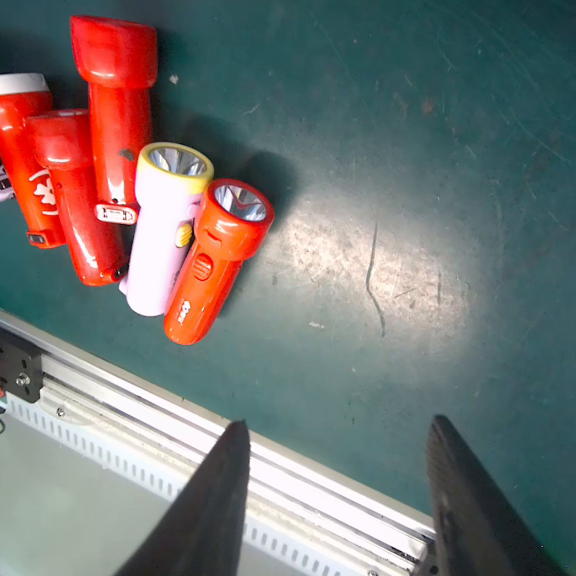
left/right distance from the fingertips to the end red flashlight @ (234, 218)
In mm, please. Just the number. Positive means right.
-60
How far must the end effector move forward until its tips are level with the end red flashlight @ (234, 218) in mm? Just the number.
143
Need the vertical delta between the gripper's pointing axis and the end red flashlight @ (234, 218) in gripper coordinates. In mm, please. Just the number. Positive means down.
-1
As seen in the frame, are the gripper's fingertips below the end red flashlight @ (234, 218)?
yes
